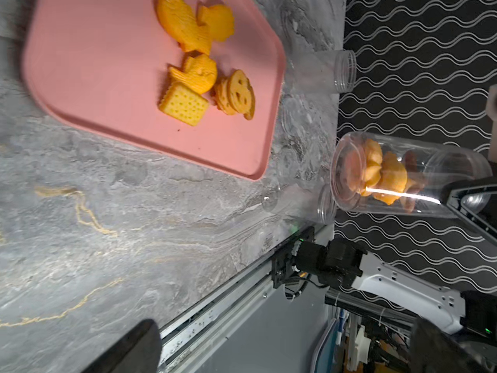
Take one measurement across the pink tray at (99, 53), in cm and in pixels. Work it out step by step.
Physical span ≈ 31.4 cm
Opposite edges: (33, 19), (281, 84)
Span in the image = √((281 − 33)² + (84 − 19)²) = 256 px
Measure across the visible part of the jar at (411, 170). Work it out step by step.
Physical span ≈ 6.6 cm
Opposite edges: (407, 214), (415, 140)
Span in the image = √((415 − 407)² + (214 − 140)²) = 74 px
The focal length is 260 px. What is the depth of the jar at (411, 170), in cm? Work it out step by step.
Distance from the camera = focal length × physical span ÷ span in the image = 260 × 6.6 ÷ 74 = 23.2 cm
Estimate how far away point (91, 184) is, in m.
0.218
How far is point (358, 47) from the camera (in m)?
0.763
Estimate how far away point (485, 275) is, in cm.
67.8
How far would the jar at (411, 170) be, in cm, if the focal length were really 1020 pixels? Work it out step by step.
Distance from the camera = focal length × physical span ÷ span in the image = 1020 × 6.6 ÷ 74 = 91.0 cm
